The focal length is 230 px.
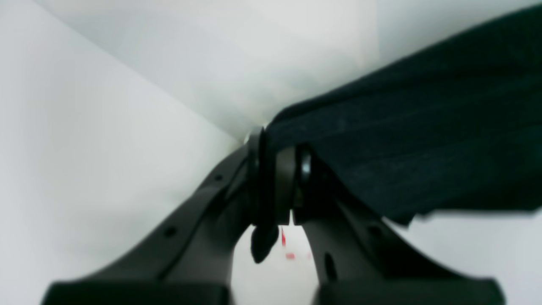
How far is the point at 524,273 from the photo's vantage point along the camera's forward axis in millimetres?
283

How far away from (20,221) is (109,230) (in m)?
0.12

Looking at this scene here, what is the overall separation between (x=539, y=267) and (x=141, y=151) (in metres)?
0.72

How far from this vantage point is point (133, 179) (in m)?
0.51

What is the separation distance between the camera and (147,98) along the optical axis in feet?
1.99

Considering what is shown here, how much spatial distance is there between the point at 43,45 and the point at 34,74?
0.255 feet

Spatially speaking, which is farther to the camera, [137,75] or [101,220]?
[137,75]

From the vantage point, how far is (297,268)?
46.8 centimetres

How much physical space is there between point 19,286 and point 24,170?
0.596 feet

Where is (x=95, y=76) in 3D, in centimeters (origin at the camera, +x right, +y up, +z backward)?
(-41.5, 18.2, -52.6)

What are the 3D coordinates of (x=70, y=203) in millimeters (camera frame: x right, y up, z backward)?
(-370, -89, -410)

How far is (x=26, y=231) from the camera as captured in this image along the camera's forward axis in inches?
14.09

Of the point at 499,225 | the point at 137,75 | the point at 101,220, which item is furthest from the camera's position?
the point at 137,75

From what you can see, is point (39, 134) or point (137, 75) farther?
point (137, 75)

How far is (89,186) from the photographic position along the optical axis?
44.2 centimetres

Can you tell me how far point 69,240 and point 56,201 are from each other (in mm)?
72

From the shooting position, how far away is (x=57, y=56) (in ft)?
1.57

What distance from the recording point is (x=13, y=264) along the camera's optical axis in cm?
33.5

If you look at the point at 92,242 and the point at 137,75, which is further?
the point at 137,75

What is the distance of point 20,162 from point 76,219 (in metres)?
0.13

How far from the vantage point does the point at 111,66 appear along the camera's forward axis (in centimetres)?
56.2

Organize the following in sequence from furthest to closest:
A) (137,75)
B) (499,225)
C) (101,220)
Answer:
(137,75) → (101,220) → (499,225)

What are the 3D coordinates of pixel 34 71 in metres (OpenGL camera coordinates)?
(-0.469, 0.162, -0.438)
